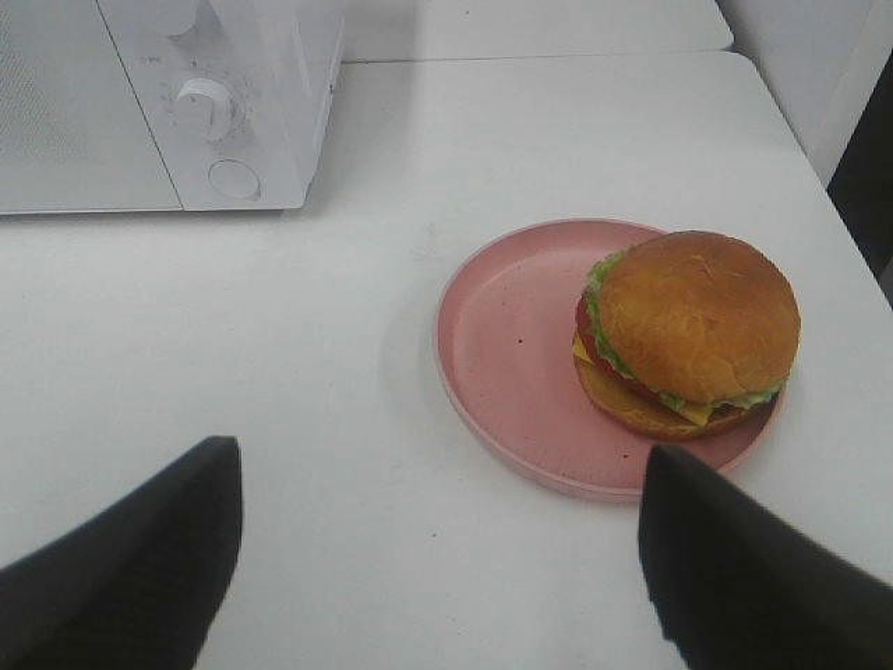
<question>Turning the picture 90 degrees anticlockwise into portrait, which half would hold the burger located at (691,332), the bottom or top?</question>
<answer>top</answer>
<question>Which way should a virtual pan shift the view, left or right, so that the burger located at (691,332) drifts toward the centre?</question>
<answer>right</answer>
